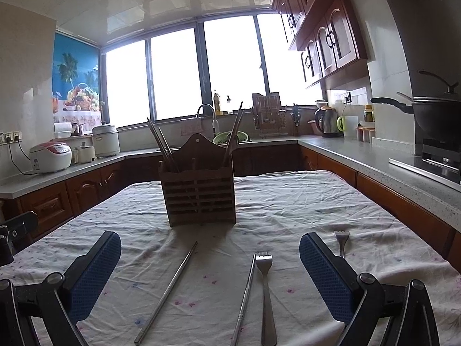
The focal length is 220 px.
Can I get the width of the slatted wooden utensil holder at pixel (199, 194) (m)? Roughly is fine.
Best guess: 0.14 metres.
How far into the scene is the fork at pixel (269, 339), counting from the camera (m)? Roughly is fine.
It's 0.15 metres away.
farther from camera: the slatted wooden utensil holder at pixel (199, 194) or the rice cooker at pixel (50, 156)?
My answer is the rice cooker.
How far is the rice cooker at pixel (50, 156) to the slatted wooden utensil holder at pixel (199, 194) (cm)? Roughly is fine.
roughly 128 centimetres
